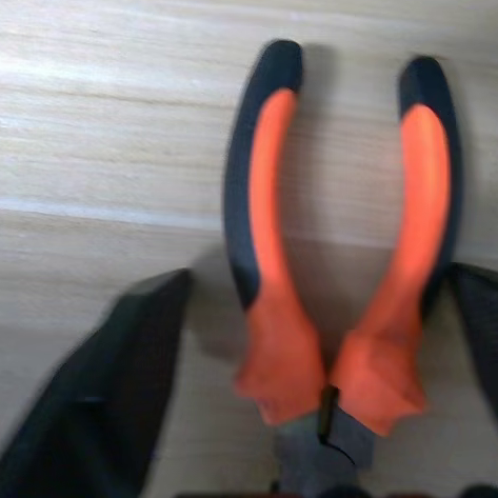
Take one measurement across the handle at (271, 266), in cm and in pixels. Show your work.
Real span ≈ 8.6 cm
Opposite edges: (257, 62), (283, 421)
Apparent span = √((283 − 257)² + (421 − 62)²) = 360 px
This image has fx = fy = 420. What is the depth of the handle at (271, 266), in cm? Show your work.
Distance from the camera = focal length × real span ÷ apparent span = 420 × 8.6 ÷ 360 = 10.0 cm
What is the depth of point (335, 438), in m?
0.088
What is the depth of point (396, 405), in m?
0.091
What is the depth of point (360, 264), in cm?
11.0
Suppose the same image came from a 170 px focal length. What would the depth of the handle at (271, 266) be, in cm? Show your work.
Distance from the camera = focal length × real span ÷ apparent span = 170 × 8.6 ÷ 360 = 4.1 cm
